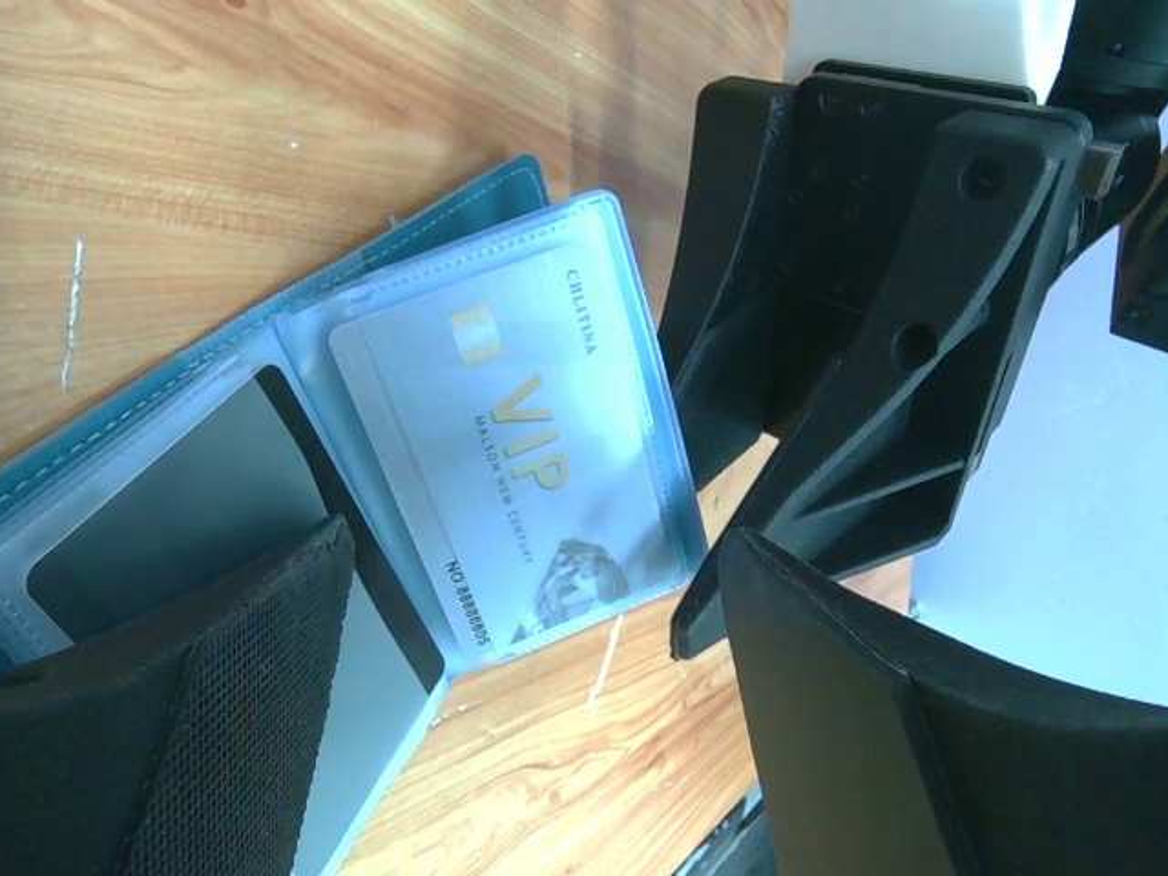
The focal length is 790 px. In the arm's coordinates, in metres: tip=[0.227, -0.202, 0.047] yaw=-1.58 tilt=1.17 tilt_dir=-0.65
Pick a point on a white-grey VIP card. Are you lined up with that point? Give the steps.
White-grey VIP card: at (528, 457)
Where the gripper would land, going straight down: (477, 535)
Gap right in the image ≈ 0.005 m
Gap up in the image ≈ 0.016 m
Image right, in the arm's axes = (cos(yaw), sin(yaw)) = (cos(-1.58), sin(-1.58)) = (-0.009, -1.000)
Image up, in the arm's axes = (-sin(yaw), cos(yaw)) = (1.000, -0.009)
Move = gap right × image right + gap up × image up = 0.005 × (-0.009, -1.000) + 0.016 × (1.000, -0.009) = (0.016, -0.005) m
Target = tip + move = (0.227, -0.202) + (0.016, -0.005) = (0.243, -0.207) m
Distance to move = √(0.016² + (-0.005)²) = 0.017 m
Lined up (within 0.02 m)? 0.017 < 0.02, so yes
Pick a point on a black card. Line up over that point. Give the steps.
Black card: at (181, 511)
Where the gripper would land, going straight down: (477, 535)
Gap right in the image ≈ -0.054 m
Gap up in the image ≈ 0.009 m
Image right, in the arm's axes = (cos(yaw), sin(yaw)) = (cos(-1.58), sin(-1.58)) = (-0.009, -1.000)
Image up, in the arm's axes = (-sin(yaw), cos(yaw)) = (1.000, -0.009)
Move = gap right × image right + gap up × image up = -0.054 × (-0.009, -1.000) + 0.009 × (1.000, -0.009) = (0.009, 0.054) m
Target = tip + move = (0.227, -0.202) + (0.009, 0.054) = (0.236, -0.148) m
Distance to move = √(0.009² + 0.054²) = 0.055 m
Already lined up (within 0.02 m)? 0.055 ≥ 0.02, so no
